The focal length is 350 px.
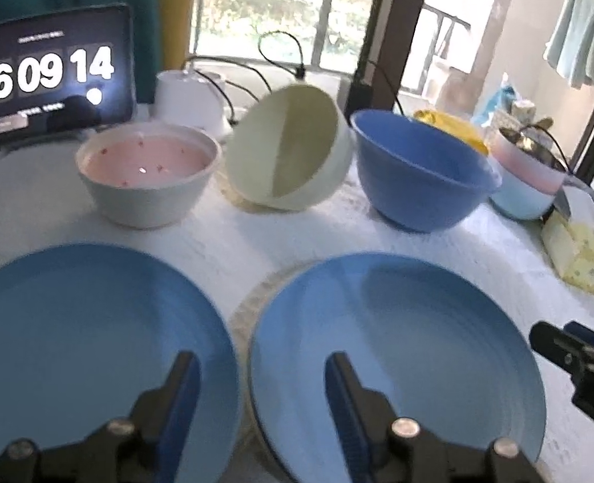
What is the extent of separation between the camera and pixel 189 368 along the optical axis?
0.101 m

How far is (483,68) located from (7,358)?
102.10 inches

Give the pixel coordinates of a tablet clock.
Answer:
(45, 77)

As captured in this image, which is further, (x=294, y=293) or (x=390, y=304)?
(x=390, y=304)

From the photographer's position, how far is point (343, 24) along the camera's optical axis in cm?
179.7

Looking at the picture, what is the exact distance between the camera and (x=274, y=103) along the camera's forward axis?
1.075ft

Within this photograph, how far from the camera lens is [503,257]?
1.181ft

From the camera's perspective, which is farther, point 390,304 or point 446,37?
point 446,37

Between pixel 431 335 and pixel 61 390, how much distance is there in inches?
9.65

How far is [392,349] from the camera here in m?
0.225

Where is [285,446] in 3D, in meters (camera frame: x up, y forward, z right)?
(-0.102, 0.154, -0.004)

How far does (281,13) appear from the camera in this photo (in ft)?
5.529

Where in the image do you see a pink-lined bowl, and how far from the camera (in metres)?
(148,174), 0.312 metres

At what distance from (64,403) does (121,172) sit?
0.718ft

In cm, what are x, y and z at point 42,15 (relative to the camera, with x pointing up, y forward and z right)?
(30.7, 28.9, -31.0)

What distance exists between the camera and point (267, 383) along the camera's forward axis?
0.566ft

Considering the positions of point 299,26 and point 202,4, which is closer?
point 202,4

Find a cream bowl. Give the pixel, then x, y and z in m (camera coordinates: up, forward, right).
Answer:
(290,145), at (0.099, 0.354, -0.005)

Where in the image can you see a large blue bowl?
[421,168]

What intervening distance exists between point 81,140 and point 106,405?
341mm

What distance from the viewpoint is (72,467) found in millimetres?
56
